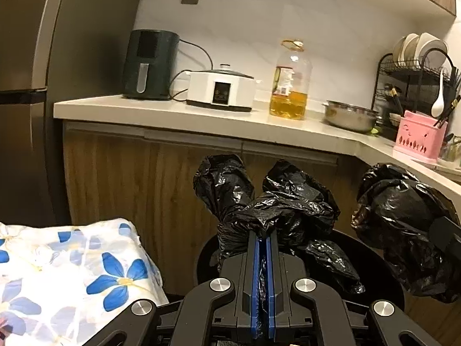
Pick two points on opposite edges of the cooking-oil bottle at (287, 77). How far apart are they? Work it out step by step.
True size: about 15.1 cm
Endpoints: (273, 76), (309, 81)
Apparent size = sqrt((309 - 273)^2 + (81 - 76)^2) = 36 px
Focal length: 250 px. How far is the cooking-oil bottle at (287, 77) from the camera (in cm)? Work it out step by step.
Depth = focal length * true size / apparent size = 250 * 15.1 / 36 = 104.9 cm
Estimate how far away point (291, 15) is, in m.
1.078
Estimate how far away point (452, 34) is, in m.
0.840
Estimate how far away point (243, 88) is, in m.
0.906
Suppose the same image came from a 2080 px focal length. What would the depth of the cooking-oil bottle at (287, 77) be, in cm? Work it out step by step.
Depth = focal length * true size / apparent size = 2080 * 15.1 / 36 = 872.4 cm
